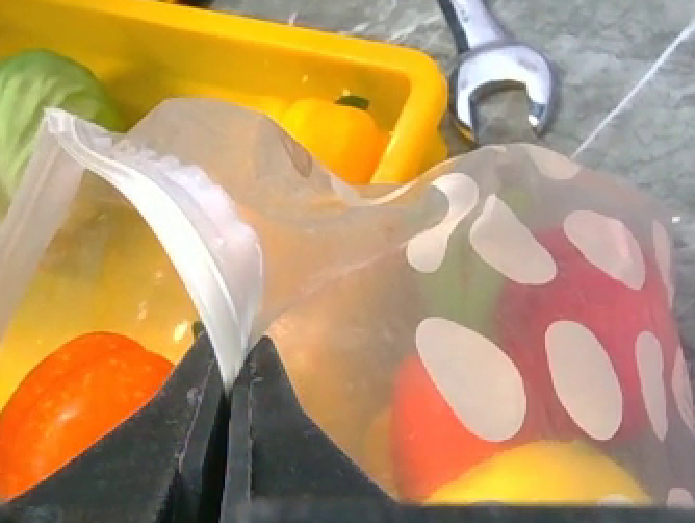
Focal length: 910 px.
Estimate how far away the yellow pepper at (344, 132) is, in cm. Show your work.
Actual span ~ 3.8 cm
Endpoints: (307, 98), (377, 163)
Apparent span = sqrt((377 - 307)**2 + (163 - 98)**2) = 96 px
Distance = focal length * actual span / apparent span = 910 * 3.8 / 96 = 36.0 cm
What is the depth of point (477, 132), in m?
0.396
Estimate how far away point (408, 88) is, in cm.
35.8
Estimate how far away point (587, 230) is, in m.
0.241
